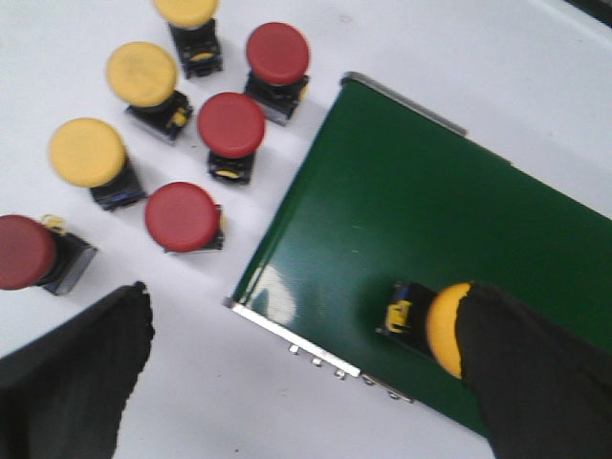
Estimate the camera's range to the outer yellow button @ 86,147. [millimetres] Approximately 248 millimeters.
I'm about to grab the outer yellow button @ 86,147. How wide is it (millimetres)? Around 38 millimeters across.
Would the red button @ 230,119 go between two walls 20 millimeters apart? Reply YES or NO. NO
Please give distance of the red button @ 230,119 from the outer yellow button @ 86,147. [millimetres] Somewhere around 77 millimeters.
